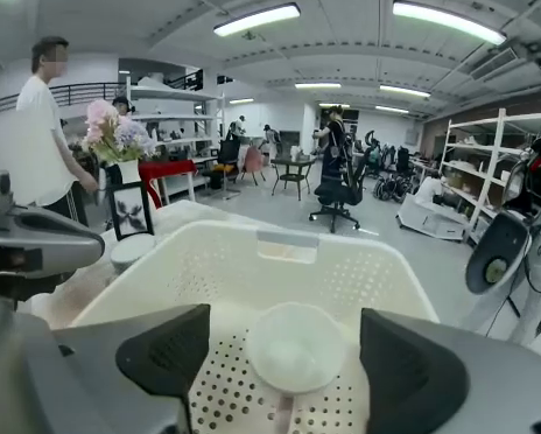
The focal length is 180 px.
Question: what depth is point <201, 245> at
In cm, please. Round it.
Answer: 22

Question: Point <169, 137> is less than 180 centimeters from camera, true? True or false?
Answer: False.

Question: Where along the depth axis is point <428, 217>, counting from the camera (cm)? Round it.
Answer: 189

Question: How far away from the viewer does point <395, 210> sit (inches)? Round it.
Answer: 104

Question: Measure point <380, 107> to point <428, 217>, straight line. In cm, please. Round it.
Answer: 435

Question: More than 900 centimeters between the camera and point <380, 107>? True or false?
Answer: False.

